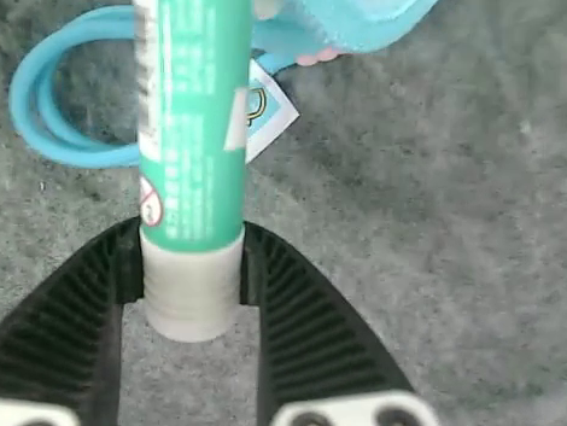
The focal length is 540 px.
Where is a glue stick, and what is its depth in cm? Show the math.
Pixel: (193, 91)
Edges: (140, 111), (246, 111)
Size in pixels = 246 − 140 = 106 px
Real size ≈ 2.0 cm
Depth = focal length × real size ÷ size in pixels = 540 × 2.0 ÷ 106 = 10.2 cm
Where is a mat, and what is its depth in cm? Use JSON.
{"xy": [457, 260], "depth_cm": 19.4}
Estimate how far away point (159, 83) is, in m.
0.095
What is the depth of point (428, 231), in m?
0.190
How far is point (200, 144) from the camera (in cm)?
9.9
